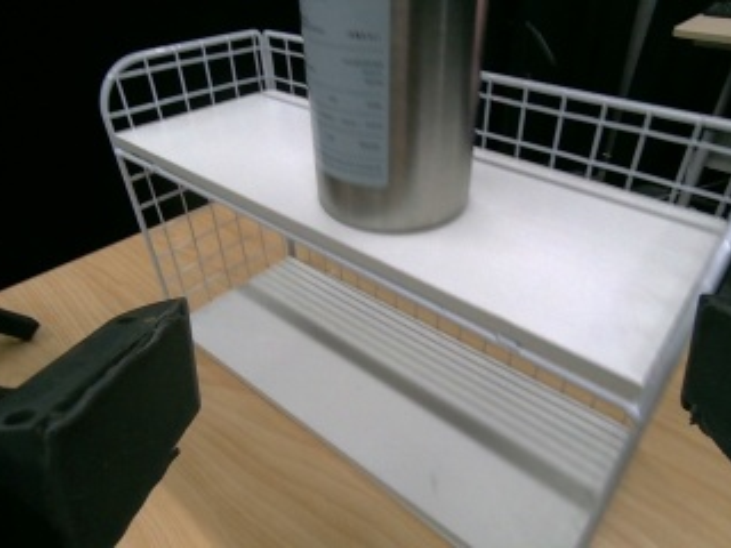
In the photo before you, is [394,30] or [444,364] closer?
[394,30]

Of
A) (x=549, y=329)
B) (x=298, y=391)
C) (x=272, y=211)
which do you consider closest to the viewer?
(x=549, y=329)

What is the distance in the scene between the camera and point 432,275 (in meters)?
0.229

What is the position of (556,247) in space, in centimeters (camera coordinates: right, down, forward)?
(9.7, -1.3, 24.8)

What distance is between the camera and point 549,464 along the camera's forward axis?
34.9 cm

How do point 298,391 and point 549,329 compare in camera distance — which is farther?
point 298,391

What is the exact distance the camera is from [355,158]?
23.8 centimetres

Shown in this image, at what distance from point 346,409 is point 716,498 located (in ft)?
0.912

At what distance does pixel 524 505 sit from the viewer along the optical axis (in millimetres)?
326

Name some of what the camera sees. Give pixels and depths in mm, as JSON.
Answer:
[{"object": "rack", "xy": [549, 245], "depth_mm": 250}, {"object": "canister", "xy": [396, 108], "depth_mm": 219}]

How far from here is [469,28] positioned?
212 mm

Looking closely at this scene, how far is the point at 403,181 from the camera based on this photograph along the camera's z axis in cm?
24.0

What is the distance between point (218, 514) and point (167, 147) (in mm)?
256

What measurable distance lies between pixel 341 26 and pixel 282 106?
22.3 cm

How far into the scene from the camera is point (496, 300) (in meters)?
0.214

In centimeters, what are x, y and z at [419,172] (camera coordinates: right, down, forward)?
(2.6, -4.9, 23.8)

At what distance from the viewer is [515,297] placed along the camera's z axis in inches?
8.49

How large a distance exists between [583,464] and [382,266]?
0.232 m
